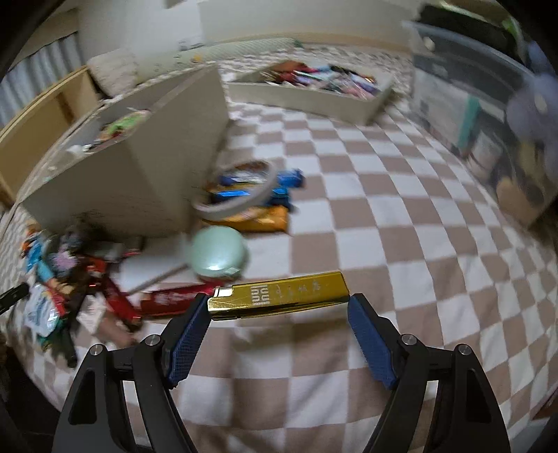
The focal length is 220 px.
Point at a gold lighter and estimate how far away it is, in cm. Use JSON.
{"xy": [279, 296], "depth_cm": 11.1}
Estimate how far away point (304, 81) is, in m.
0.358
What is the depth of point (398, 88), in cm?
40.8
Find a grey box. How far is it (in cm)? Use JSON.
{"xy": [140, 174], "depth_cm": 12.9}
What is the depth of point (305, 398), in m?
0.109
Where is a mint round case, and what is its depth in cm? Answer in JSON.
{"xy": [220, 253], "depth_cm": 16.7}
